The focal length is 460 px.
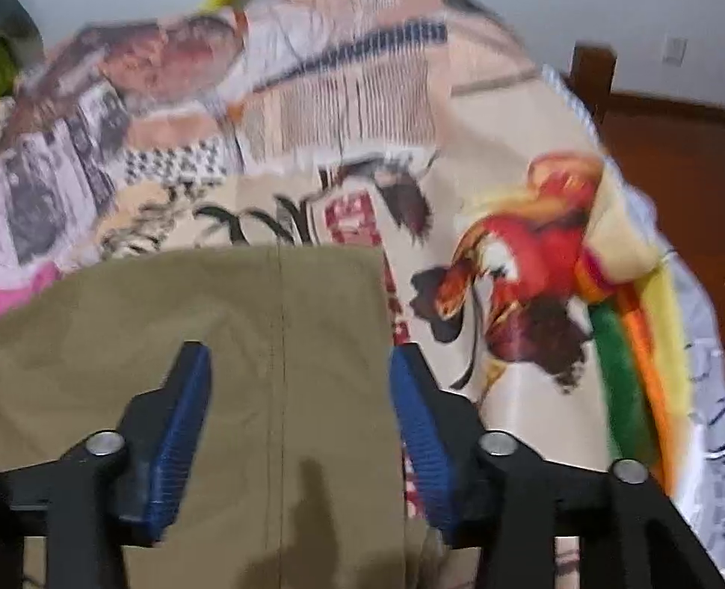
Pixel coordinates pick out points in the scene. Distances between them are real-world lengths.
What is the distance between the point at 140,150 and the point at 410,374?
0.453m

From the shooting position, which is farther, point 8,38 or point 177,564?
point 8,38

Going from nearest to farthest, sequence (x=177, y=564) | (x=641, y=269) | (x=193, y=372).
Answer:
(x=193, y=372) → (x=177, y=564) → (x=641, y=269)

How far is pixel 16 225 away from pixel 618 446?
597mm

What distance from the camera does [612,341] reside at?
26.5 cm

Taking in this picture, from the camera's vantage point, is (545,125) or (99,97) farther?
(99,97)

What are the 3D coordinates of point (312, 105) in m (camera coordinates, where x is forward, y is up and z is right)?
(0.401, 0.174, -0.044)

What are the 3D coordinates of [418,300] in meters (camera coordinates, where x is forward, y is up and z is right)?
(0.300, -0.004, 0.036)

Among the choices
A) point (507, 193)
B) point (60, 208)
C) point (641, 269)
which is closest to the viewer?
point (641, 269)

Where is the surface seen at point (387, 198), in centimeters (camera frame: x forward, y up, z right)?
(35.5, 7.4, 2.0)

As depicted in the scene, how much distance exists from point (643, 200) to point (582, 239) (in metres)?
0.114

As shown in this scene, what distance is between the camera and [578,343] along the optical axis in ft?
0.845

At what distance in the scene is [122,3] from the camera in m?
1.069

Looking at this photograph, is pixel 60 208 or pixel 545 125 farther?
pixel 60 208

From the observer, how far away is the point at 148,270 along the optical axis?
0.895 ft

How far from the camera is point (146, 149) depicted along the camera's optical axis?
44.3 centimetres

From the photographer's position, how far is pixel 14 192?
1.391ft

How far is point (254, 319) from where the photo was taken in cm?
26.0

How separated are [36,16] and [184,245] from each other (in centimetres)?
150.4

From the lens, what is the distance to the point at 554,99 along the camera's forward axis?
332 mm

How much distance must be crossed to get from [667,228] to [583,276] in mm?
1033

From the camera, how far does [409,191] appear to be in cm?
35.3

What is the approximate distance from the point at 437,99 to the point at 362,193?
10.2 centimetres
